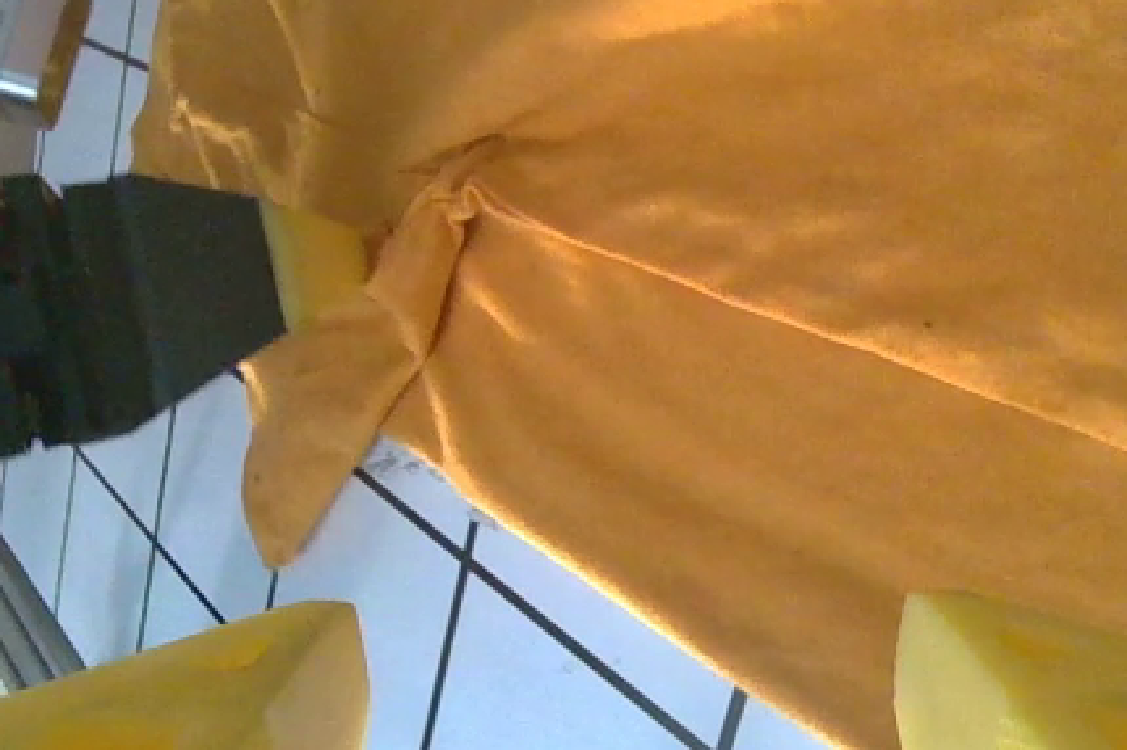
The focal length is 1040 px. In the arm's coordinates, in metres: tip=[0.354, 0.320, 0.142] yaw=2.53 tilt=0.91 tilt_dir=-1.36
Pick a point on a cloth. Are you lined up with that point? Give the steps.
Cloth: at (871, 74)
Where the gripper would land if lowered vertically: (1109, 502)
Gap right in the picture ≈ -0.040 m
Gap up in the picture ≈ 0.085 m
Picture right, in the arm's axes = (cos(yaw), sin(yaw)) = (cos(2.53), sin(2.53)) = (-0.819, 0.574)
Picture up, in the arm's axes = (-sin(yaw), cos(yaw)) = (-0.574, -0.819)
Move = gap right × picture right + gap up × picture up = -0.040 × (-0.819, 0.574) + 0.085 × (-0.574, -0.819) = (-0.016, -0.093) m
New position = tip + move = (0.354, 0.320) + (-0.016, -0.093) = (0.338, 0.227) m
Distance to move = √((-0.016)² + (-0.093)²) = 0.094 m
Lined up (within 0.02 m)? 0.094 ≥ 0.02, so no
